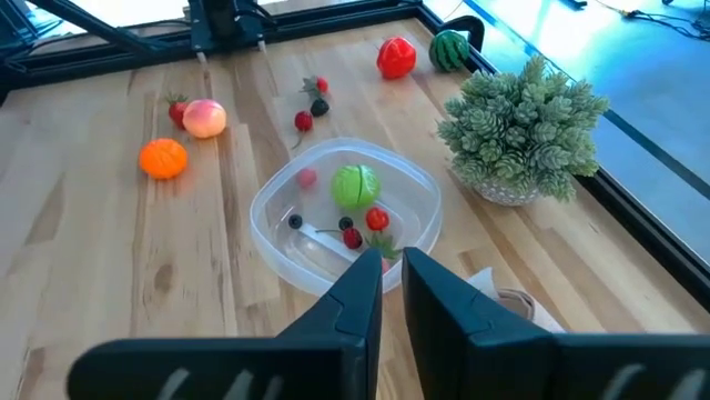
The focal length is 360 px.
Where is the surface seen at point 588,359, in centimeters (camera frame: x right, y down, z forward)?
(2.3, 1.6, 3.6)

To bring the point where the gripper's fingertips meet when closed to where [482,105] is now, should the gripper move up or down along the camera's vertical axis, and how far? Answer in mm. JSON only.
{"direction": "up", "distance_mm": 118}

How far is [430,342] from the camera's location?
3.06 inches

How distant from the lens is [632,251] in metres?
0.368

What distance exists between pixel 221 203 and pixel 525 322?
0.398 metres

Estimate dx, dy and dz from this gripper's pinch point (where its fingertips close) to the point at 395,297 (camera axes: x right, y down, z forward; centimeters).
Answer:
(2.3, 7.0, 23.0)

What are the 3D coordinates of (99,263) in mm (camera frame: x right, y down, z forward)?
(-265, 63, 367)

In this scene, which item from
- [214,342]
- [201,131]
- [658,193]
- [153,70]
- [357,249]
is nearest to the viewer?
[214,342]

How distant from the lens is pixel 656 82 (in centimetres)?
221.5

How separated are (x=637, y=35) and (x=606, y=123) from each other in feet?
3.759

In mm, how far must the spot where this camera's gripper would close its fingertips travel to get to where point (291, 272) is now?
259

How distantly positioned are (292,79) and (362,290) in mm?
557

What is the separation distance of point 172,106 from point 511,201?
453 millimetres

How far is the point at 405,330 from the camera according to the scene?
0.320m

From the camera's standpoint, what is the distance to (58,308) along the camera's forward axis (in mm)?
336

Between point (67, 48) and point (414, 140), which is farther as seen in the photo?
point (67, 48)

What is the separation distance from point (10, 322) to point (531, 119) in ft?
1.698

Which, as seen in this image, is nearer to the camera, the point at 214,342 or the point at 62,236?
the point at 214,342

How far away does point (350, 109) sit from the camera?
52.6cm

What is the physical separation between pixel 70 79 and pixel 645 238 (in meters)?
0.844

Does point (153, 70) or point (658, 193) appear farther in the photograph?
point (658, 193)

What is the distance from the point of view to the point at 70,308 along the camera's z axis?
33.6 centimetres

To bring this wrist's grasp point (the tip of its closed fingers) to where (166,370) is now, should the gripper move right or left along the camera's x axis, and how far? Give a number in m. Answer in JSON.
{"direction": "left", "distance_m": 0.030}

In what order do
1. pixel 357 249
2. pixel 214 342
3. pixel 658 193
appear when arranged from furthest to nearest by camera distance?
1. pixel 658 193
2. pixel 357 249
3. pixel 214 342

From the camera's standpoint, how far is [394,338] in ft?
1.039

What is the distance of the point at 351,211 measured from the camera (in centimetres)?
40.3

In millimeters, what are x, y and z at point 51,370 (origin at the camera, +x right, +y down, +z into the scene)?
(-259, 141, 302)
